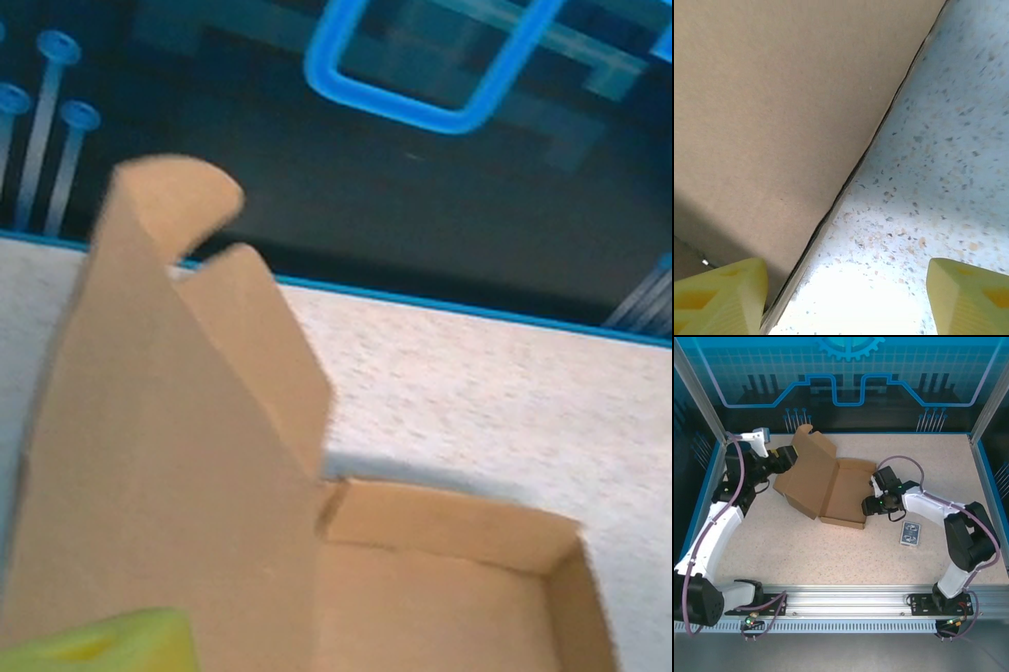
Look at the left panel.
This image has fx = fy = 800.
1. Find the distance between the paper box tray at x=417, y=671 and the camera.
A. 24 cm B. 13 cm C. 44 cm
C
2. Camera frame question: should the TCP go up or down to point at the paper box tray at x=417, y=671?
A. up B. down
B
